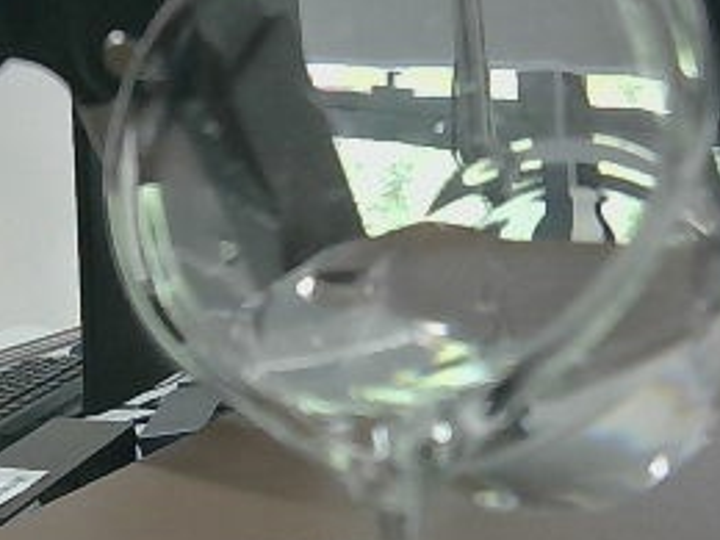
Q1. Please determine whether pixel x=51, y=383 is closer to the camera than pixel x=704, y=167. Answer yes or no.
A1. No

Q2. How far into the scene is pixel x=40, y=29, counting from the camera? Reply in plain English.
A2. That's 5.5 inches.

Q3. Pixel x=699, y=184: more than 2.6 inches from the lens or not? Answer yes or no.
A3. Yes

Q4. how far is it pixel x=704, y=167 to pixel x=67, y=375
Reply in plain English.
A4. Approximately 52.2 inches.

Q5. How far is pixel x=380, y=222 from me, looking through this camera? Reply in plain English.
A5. 4.9 inches from the camera.

